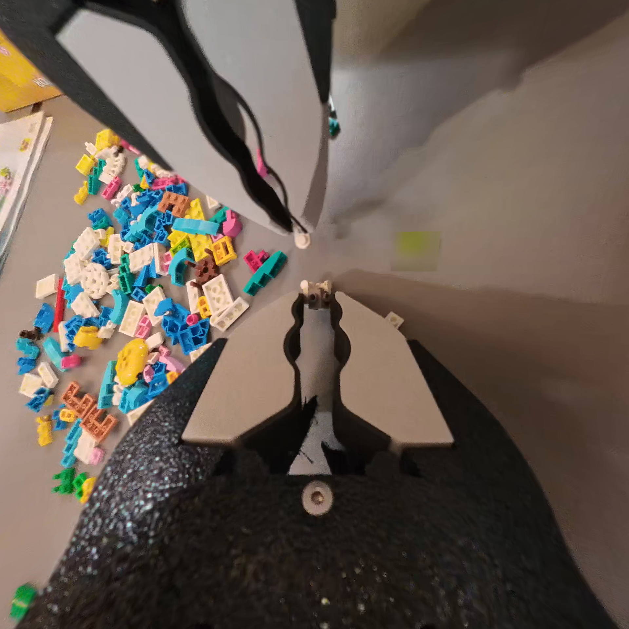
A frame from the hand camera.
Operator: Say how far the booklet located at 17,170 is from the yellow box located at 20,81. (in centimeters) Use a full sentence.
Robot: The straight-line distance between the booklet located at 17,170 and the yellow box located at 20,81 is 9.4 centimetres.
Operator: Estimate the camera's range to the spot at 431,4. (in centimeters) Use a full sentence.
Robot: The picture puts the spot at 431,4 at a depth of 16.2 centimetres.
Operator: the depth at the booklet located at 17,170? (in centimeters) Answer in a sentence.
Robot: The distance between the camera and the booklet located at 17,170 comes out to 29.1 centimetres.
Operator: the depth at the spot at 153,259? (in centimeters) Use a full sentence.
Robot: Relative to the camera, the spot at 153,259 sits at a depth of 19.4 centimetres.
Operator: I want to know how far the spot at 431,4 is from the spot at 153,259. (in centimeters) Use a full sentence.
Robot: The spot at 431,4 and the spot at 153,259 sit about 24.4 centimetres from each other.
Operator: Ranking the spot at 408,462 and the yellow box located at 20,81 by distance from the camera, which comes out farther? Use a full sentence.
Robot: Seen from the camera, of the spot at 408,462 and the yellow box located at 20,81 the further one is the yellow box located at 20,81.
